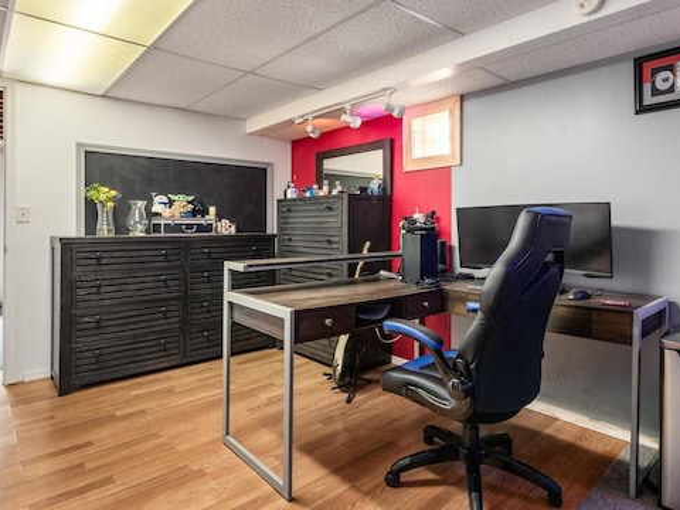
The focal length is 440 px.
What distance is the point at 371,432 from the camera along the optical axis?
2.62 metres

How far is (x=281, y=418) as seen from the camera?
2800 millimetres

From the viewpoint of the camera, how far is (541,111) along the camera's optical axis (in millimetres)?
2872

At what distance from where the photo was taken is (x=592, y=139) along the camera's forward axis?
2656 mm

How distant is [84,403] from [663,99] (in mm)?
3987

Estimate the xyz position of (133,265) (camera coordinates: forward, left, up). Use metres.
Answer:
(3.48, 1.62, -0.08)

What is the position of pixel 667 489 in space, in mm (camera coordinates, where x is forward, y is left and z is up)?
(1910, -1403, -1004)

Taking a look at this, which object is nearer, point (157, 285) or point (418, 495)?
point (418, 495)

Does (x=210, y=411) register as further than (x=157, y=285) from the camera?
No

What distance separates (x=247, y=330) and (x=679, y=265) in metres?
3.31

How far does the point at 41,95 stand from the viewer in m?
3.42

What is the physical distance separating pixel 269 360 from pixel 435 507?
232 centimetres

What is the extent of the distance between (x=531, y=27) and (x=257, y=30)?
1.46 meters

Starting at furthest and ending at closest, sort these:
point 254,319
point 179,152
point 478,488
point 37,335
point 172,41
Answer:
point 179,152 > point 37,335 > point 172,41 > point 254,319 > point 478,488

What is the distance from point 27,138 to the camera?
3385mm

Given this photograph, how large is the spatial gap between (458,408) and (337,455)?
90 cm

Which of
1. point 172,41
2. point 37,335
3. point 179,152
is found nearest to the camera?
point 172,41

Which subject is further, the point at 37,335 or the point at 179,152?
the point at 179,152

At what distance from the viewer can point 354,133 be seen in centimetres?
419

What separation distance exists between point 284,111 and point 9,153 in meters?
2.15

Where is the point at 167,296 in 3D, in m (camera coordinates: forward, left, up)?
(3.65, 1.42, -0.35)

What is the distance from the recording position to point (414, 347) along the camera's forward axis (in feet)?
12.1

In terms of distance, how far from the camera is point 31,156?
3.42m
